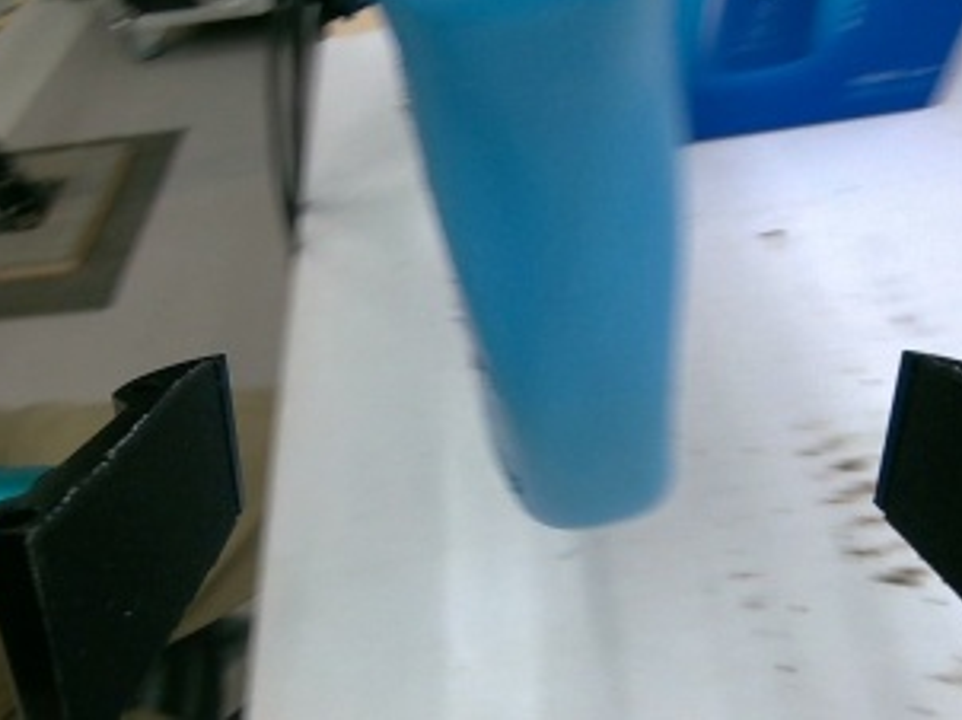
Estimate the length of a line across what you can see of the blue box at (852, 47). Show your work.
Real size ≈ 15.6 cm
Edge pixels: (680, 47), (954, 47)
Apparent size = 954 - 680 = 274 px
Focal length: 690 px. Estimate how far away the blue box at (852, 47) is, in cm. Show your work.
Distance from the camera = focal length * real size / apparent size = 690 * 15.6 / 274 = 39.3 cm
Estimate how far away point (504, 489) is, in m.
0.288
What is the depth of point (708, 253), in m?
0.359
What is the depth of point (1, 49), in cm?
217.0
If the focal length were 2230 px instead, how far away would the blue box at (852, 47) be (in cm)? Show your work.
Distance from the camera = focal length * real size / apparent size = 2230 * 15.6 / 274 = 127.0 cm
